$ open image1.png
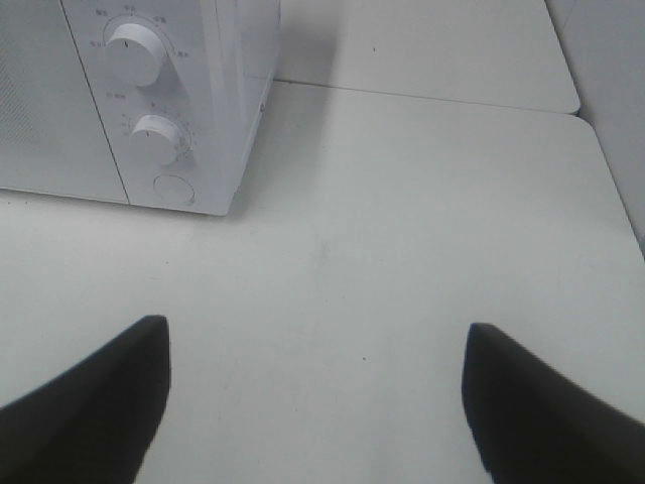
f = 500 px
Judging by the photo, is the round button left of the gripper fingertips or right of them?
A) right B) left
B

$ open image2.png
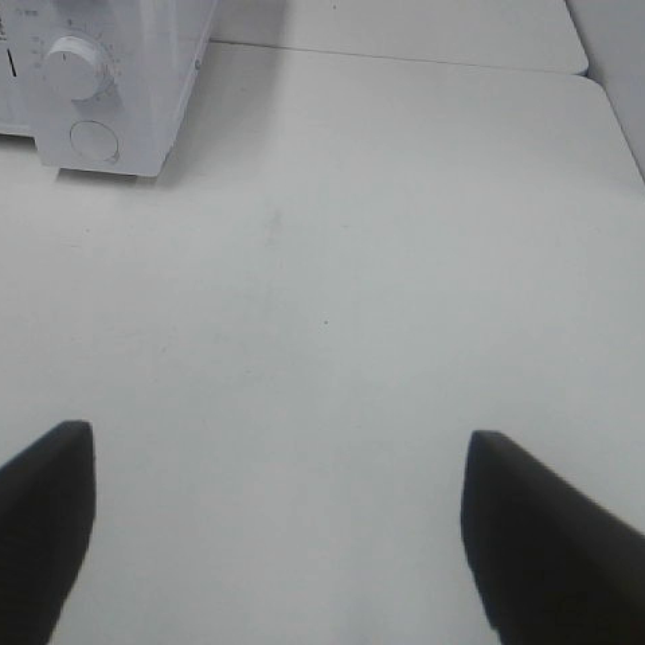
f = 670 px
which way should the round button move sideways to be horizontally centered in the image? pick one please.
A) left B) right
B

